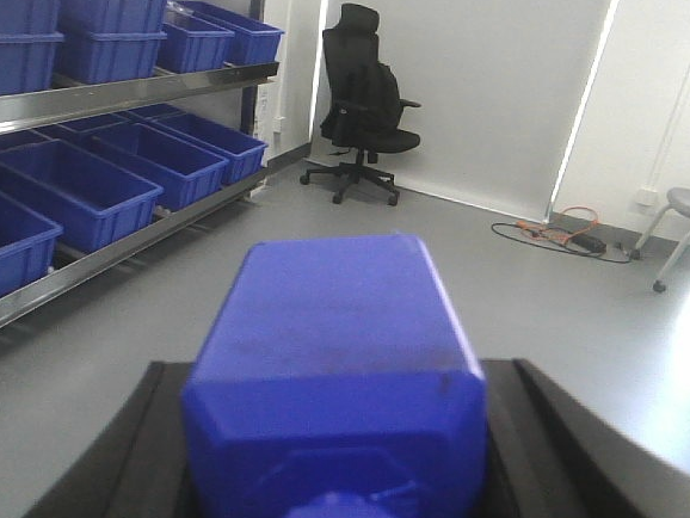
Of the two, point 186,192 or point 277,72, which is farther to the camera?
point 277,72

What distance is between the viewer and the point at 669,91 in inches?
119.44

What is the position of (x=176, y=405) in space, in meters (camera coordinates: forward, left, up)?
(0.090, 0.025, -0.022)

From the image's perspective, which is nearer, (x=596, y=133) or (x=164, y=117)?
(x=164, y=117)

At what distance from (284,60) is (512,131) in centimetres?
136.7

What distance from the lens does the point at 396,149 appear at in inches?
133.40

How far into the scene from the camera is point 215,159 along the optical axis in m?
2.510

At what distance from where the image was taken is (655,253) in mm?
3278

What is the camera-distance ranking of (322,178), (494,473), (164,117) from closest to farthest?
(494,473) → (164,117) → (322,178)

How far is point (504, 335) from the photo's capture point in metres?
2.264

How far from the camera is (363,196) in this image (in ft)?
11.626

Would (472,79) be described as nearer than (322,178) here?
Yes

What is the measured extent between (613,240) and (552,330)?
1.256m

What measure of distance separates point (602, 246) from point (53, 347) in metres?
2.727

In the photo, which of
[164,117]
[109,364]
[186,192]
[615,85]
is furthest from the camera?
[615,85]

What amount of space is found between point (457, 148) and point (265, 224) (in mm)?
1354

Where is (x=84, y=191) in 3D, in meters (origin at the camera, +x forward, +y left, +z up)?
(2.141, 0.947, 0.246)

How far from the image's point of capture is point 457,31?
3332 millimetres

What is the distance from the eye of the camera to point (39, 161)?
207.3 centimetres

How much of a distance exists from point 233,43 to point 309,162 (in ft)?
4.928

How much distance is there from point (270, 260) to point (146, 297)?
2108 mm

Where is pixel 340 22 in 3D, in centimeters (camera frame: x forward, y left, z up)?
(340.2, 2.4, 138.0)

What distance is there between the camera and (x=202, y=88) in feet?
7.408
